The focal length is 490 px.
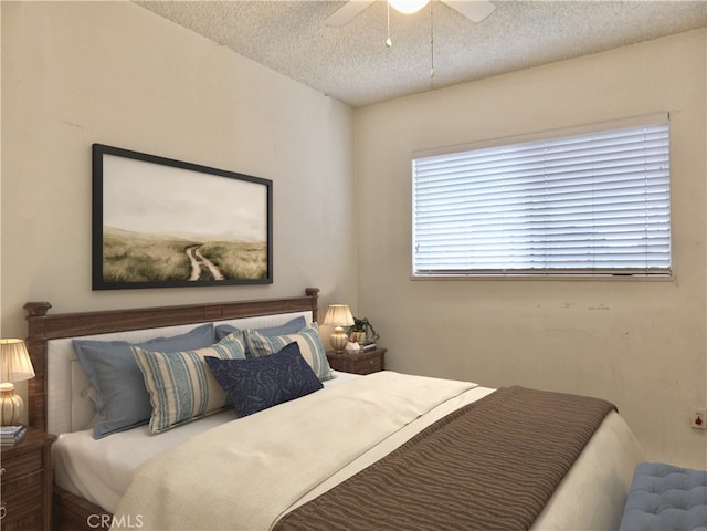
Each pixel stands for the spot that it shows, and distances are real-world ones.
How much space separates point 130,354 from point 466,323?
8.13ft

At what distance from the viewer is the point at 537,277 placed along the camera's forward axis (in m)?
3.54

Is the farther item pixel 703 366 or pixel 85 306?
pixel 703 366

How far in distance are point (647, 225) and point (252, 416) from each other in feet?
9.00

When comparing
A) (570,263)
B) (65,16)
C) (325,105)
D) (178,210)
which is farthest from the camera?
(325,105)

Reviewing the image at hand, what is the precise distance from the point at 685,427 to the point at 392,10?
3.10m

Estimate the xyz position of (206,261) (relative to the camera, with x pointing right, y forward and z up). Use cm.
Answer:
(-92, 306, 2)

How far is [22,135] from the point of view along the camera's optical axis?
2246 millimetres

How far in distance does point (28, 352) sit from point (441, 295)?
9.28 feet

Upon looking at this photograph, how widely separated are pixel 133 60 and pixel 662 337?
11.8ft

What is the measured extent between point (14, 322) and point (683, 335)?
3.70 m

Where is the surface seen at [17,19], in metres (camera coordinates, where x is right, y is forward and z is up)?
(-1.54, 2.23, 1.12)

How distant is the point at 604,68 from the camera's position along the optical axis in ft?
10.9

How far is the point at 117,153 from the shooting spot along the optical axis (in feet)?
8.49

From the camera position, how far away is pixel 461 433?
6.51 feet

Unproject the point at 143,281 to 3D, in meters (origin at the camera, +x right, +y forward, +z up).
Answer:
(-1.16, 2.69, -0.09)

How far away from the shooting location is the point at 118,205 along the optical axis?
8.53ft

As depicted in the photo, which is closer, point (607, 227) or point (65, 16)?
point (65, 16)

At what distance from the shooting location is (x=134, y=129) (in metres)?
2.70

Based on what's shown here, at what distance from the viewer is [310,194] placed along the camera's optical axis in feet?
12.9

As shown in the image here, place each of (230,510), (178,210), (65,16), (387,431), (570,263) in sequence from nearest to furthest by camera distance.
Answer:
(230,510) → (387,431) → (65,16) → (178,210) → (570,263)

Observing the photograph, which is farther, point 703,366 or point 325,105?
point 325,105

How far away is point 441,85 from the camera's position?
12.9 ft
